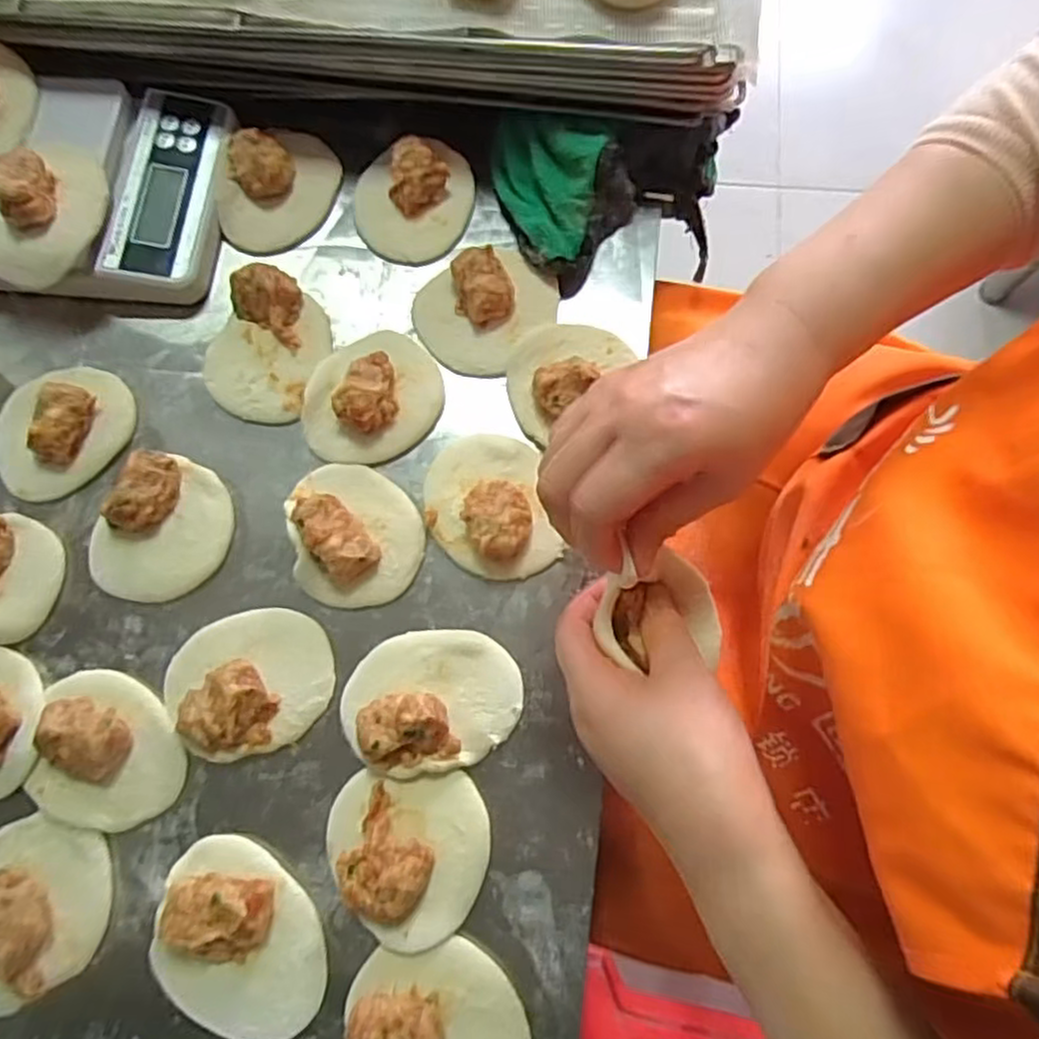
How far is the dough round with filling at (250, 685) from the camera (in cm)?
39.9
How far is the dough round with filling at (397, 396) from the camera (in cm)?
44.3
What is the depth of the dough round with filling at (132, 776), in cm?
39.0
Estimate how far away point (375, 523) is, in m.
0.406
